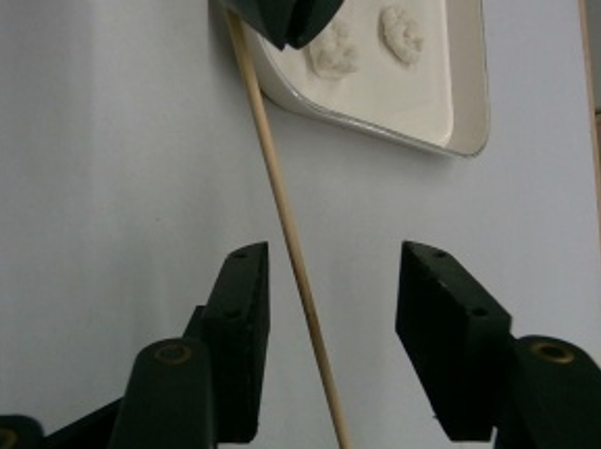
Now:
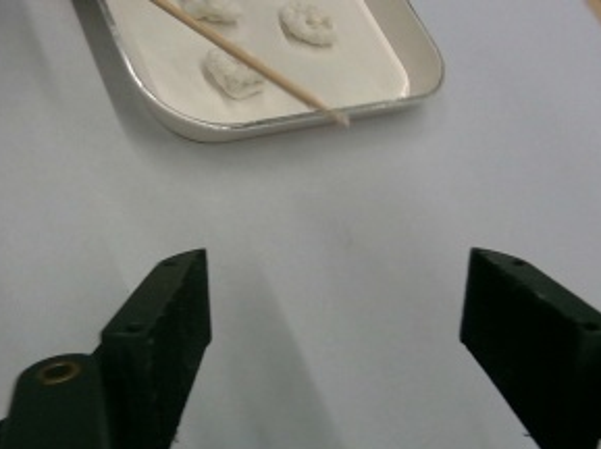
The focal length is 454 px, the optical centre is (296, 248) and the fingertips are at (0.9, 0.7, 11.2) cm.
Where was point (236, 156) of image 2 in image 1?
[297, 131]
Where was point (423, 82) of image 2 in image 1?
[464, 141]
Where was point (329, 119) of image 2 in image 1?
[386, 137]
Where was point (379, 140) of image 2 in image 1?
[410, 173]
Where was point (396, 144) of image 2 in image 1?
[421, 183]
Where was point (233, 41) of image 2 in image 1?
[336, 17]
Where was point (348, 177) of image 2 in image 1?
[375, 195]
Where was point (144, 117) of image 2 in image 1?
[228, 42]
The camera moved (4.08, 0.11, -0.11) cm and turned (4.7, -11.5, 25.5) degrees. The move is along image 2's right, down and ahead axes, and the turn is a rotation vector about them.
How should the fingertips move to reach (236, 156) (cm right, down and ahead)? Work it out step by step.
Same point in image 1: (297, 131)
Lens distortion: small
Without the rotation = (297, 131) rotated by (-4.7, 11.5, -25.5) degrees = (343, 159)
Parallax in x = 343 − 236 = 107 px
Pixels from centre = 343 − 296 = 47 px
Depth = (focal length × move right − pixels from centre × move ahead) / parallax = (454 × 4.08 − 47 × (-0.11)) / 107 = (1852.32 − (-5.17)) / 107 = 1857.49 / 107 = 17.4 cm
Right of the camera = (x − centre x) × depth / focal length = (236 − 296) × 17.4 / 454 = -2.3 cm
Down from the camera = (y − centre y) × depth / focal length = (156 − 248) × 17.4 / 454 = -3.5 cm
From the fingertips = (right, down, depth) − fingertips = (-2.3, -3.5, 17.4) − (0.9, 0.7, 11.2) = (-3.2, -4.2, 6.2) cm
Would the fingertips close on that exact spot? no
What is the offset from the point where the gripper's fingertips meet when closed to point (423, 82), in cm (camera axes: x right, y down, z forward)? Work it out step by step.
Same point in image 1: (464, 141)
Lens distortion: small
Without the rotation = (464, 141) rotated by (-4.7, 11.5, -25.5) degrees = (508, 85)
Parallax in x = 508 − 423 = 85 px
Pixels from centre = 508 − 296 = 212 px
Depth = (focal length × move right − pixels from centre × move ahead) / parallax = (454 × 4.08 − 212 × (-0.11)) / 85 = (1852.32 − (-23.32)) / 85 = 1875.64 / 85 = 22.1 cm
Right of the camera = (x − centre x) × depth / focal length = (423 − 296) × 22.1 / 454 = 6.2 cm
Down from the camera = (y − centre y) × depth / focal length = (82 − 248) × 22.1 / 454 = -8.1 cm
From the fingertips = (right, down, depth) − fingertips = (6.2, -8.1, 22.1) − (0.9, 0.7, 11.2) = (5.3, -8.8, 10.9) cm
Would the fingertips close on that exact spot? no
